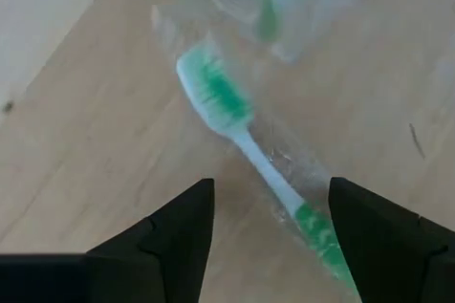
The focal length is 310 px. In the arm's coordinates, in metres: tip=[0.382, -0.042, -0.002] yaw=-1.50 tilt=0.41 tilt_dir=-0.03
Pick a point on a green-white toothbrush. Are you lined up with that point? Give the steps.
Green-white toothbrush: pixel (237, 130)
Where the gripper would land: (268, 186)
Error right in the picture ≈ -0.011 m
Error up in the picture ≈ 0.021 m
Picture right, in the arm's axes = (cos(yaw), sin(yaw)) = (cos(-1.50), sin(-1.50)) = (0.071, -0.997)
Picture up, in the arm's axes = (-sin(yaw), cos(yaw)) = (0.997, 0.071)
Move = error right × picture right + error up × picture up = -0.011 × (0.071, -0.997) + 0.021 × (0.997, 0.071) = (0.020, 0.012) m
Target = tip + move = (0.382, -0.042) + (0.020, 0.012) = (0.402, -0.030) m
Distance to move = √(0.020² + 0.012²) = 0.023 m
Lined up (within 0.02 m)? 0.023 ≥ 0.02, so no
